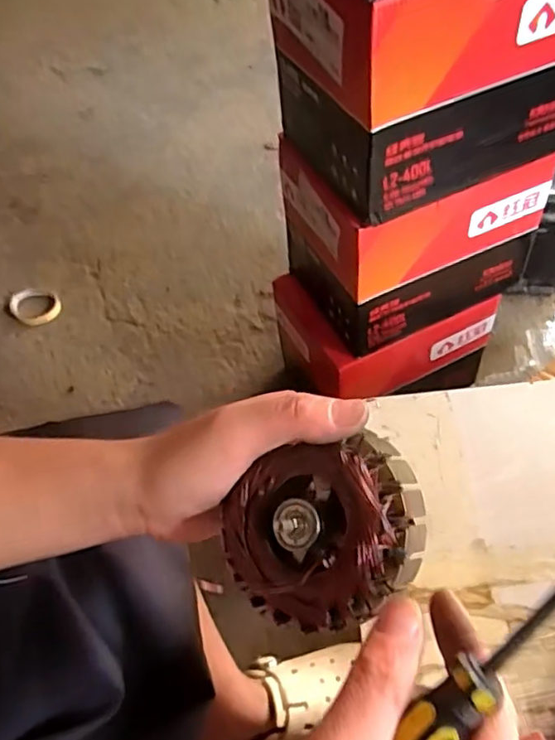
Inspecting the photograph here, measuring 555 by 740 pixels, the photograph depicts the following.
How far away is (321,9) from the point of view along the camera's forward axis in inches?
19.21

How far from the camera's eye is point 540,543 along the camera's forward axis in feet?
1.15

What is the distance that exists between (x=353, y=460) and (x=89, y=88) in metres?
1.62

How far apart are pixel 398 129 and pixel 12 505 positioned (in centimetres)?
41.2

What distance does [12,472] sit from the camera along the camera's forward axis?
0.960 feet

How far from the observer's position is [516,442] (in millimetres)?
390

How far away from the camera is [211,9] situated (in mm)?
1791

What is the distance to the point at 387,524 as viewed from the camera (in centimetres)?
23.7

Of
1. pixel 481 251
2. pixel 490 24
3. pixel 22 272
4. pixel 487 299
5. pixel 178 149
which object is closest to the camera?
pixel 490 24

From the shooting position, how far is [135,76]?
1.57 metres

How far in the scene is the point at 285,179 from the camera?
0.72 meters

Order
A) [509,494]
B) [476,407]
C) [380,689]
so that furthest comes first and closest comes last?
[476,407] > [509,494] > [380,689]

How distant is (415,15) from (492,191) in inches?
8.92

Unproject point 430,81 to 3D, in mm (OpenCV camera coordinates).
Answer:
(124, -232, 495)

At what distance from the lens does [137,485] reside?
282 millimetres

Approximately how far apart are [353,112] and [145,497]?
14.62 inches

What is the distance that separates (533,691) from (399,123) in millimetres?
423

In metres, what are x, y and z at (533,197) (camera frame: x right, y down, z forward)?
(0.281, -0.188, 0.661)

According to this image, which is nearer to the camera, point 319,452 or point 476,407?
point 319,452

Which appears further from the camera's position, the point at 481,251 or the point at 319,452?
the point at 481,251

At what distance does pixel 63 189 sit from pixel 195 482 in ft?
4.07

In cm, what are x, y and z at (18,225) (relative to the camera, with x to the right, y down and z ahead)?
(-54.2, -30.3, 134.5)
